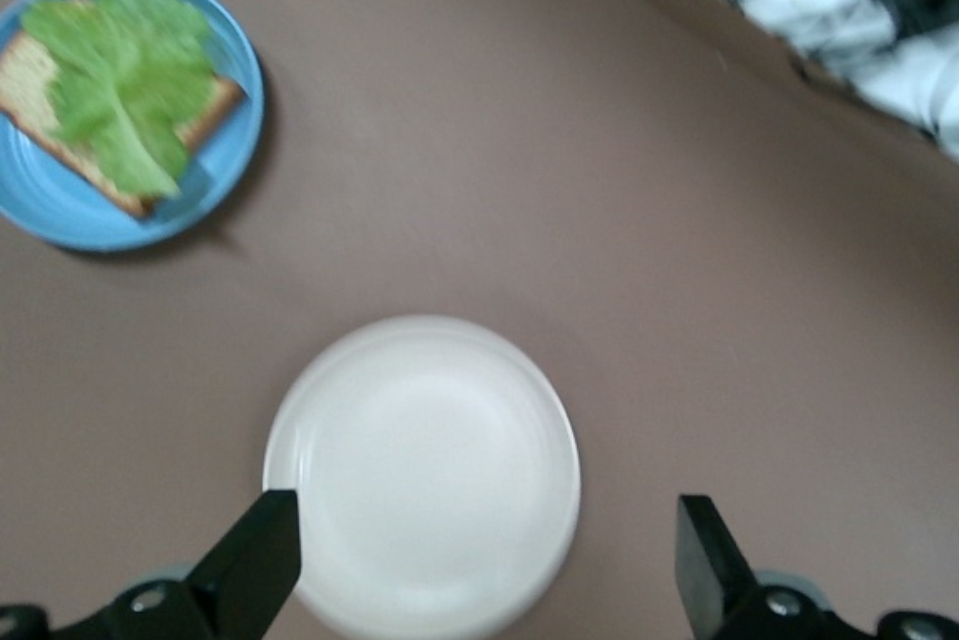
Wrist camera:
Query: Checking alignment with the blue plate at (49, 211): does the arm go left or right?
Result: left
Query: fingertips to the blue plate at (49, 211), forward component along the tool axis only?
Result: approximately 28 cm
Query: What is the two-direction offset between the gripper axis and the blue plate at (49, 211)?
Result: left: 32 cm / up: 7 cm
